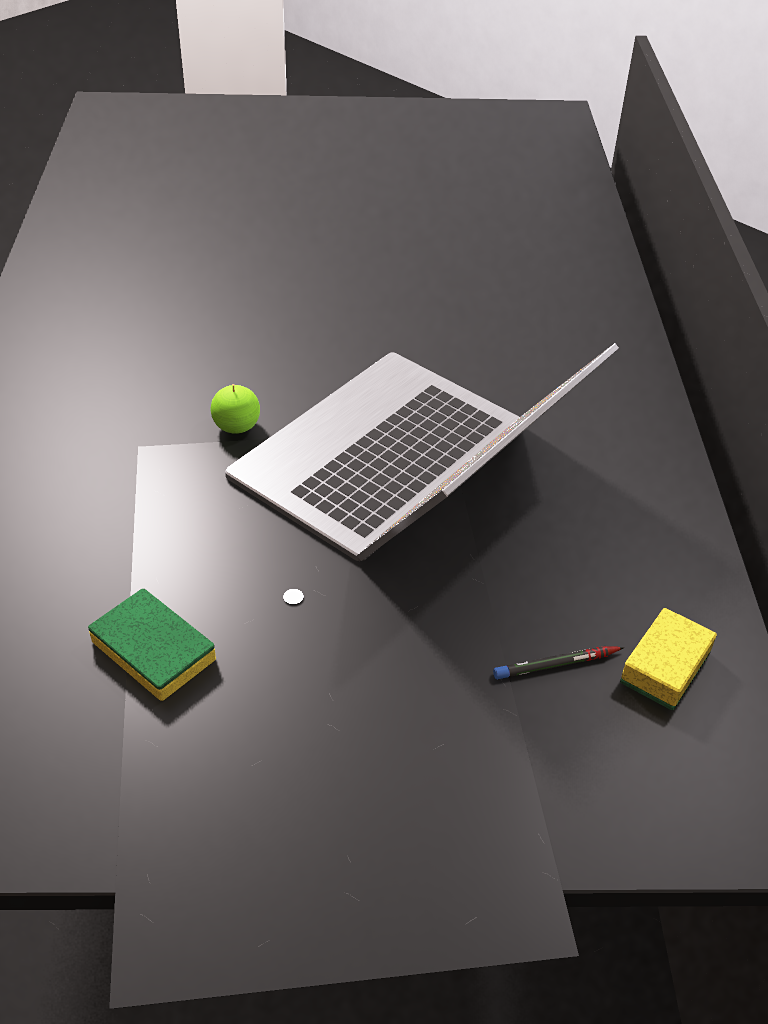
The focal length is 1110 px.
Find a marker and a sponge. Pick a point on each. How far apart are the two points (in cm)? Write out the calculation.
Marker: pixel (554, 661), depth ≈ 110.9 cm
Sponge: pixel (152, 643), depth ≈ 109.4 cm
Offset across the image ≈ 39.9 cm
Depth offset = 110.9 − 109.4 = 1.5 cm
Total distance = √(offset across the image² + depth offset²) = √(39.9² + 1.5²) = 39.9 cm
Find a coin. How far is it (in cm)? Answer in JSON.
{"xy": [293, 597], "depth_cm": 117.1}
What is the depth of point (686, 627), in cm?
111.7
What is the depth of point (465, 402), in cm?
139.4
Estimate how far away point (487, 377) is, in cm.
145.4
